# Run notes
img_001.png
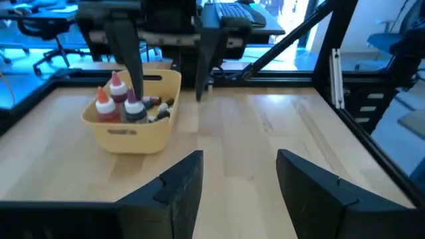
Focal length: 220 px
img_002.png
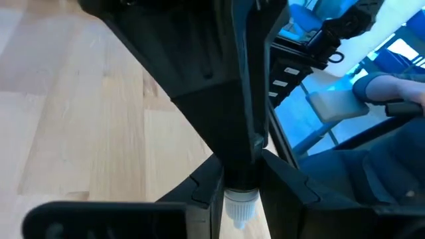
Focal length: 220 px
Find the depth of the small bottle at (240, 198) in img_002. 0.093 meters.
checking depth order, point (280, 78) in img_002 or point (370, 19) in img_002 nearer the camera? Point (370, 19) in img_002.
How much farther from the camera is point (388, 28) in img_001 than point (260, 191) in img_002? 2.460 meters.
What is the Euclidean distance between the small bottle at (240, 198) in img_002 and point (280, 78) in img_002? 0.508 meters.
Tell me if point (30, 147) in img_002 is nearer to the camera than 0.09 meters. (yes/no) No.
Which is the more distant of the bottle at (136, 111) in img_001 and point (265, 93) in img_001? Point (265, 93) in img_001.
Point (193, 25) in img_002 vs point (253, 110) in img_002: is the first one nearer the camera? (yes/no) Yes.
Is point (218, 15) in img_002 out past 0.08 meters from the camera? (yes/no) No.
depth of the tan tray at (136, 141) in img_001 0.355 meters.
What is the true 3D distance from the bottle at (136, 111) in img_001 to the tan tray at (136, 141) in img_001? 0.050 meters.
